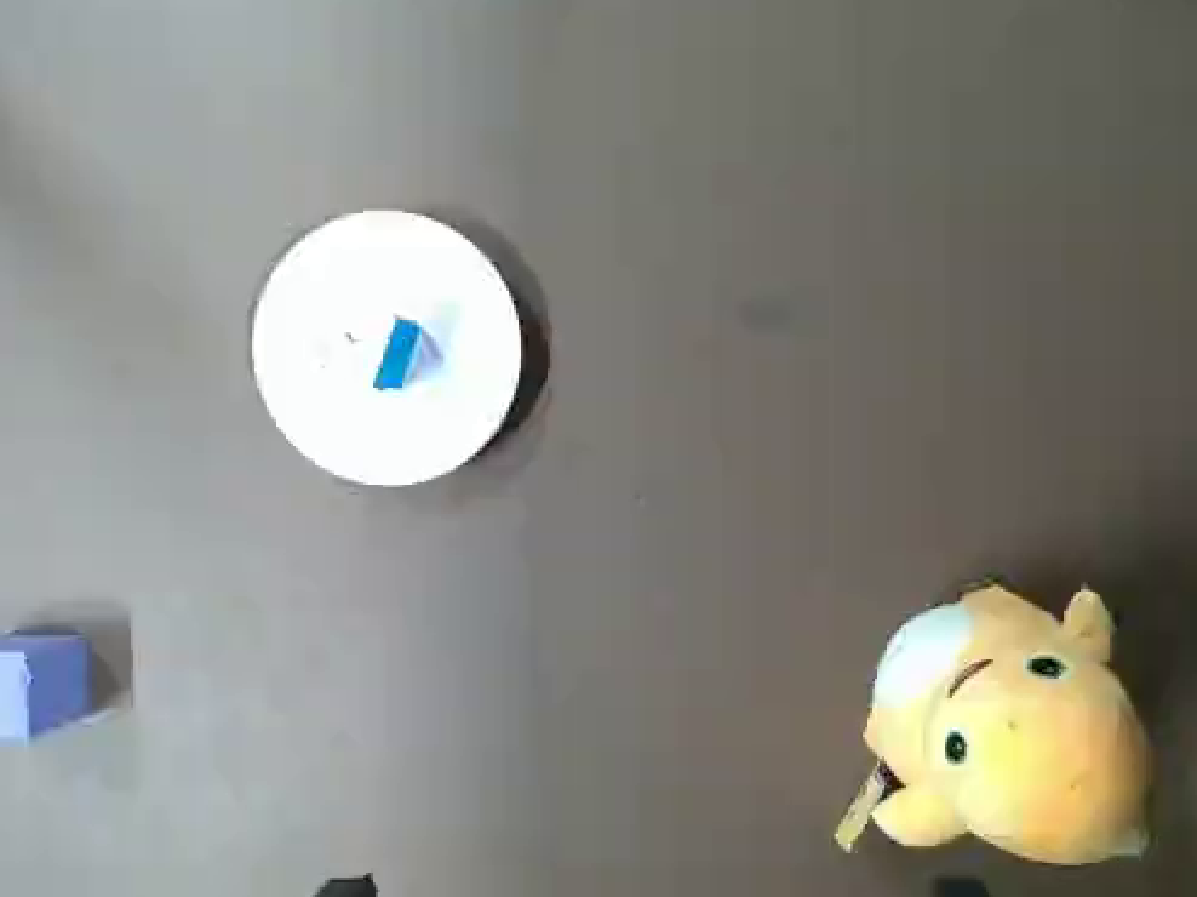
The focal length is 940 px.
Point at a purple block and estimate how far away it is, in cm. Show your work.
Pixel: (15, 687)
Edge pixels: (14, 633), (14, 740)
Span in pixels = 740 − 633 = 107 px
Physical span ≈ 7.3 cm
Distance = focal length × physical span ÷ span in pixels = 940 × 7.3 ÷ 107 = 64.1 cm
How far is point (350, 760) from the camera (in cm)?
68.0
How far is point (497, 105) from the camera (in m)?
0.643
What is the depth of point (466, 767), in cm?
68.0
